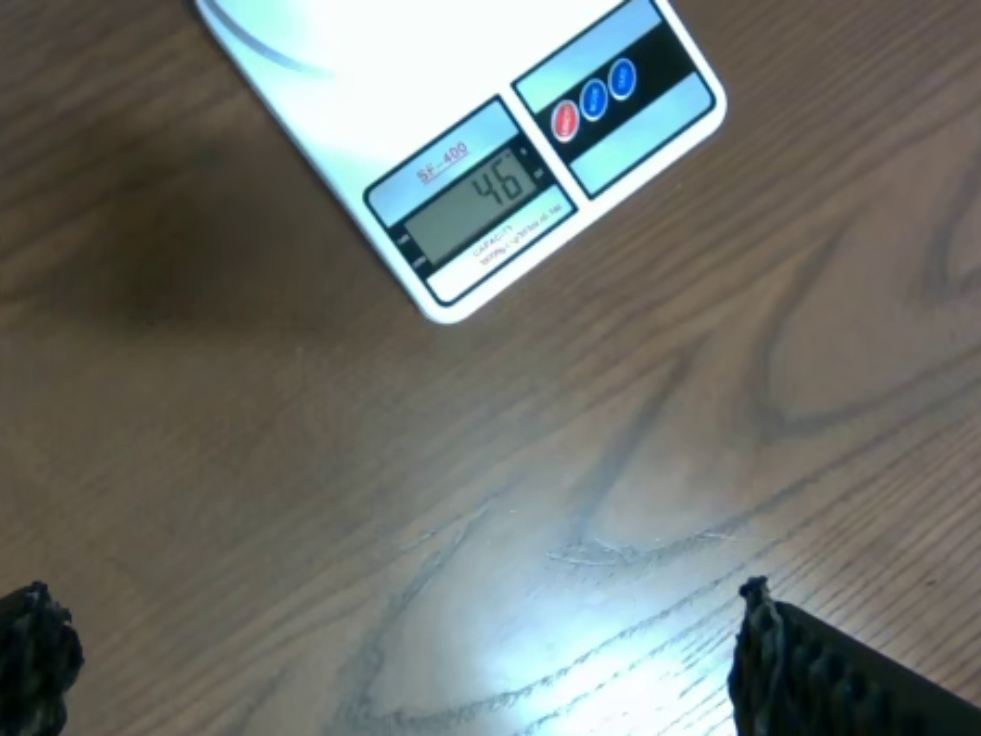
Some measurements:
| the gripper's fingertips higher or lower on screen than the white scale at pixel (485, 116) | Lower. |
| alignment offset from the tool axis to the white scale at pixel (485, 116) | Right by 3 cm; up by 5 cm. |
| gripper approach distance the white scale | 22 cm. |
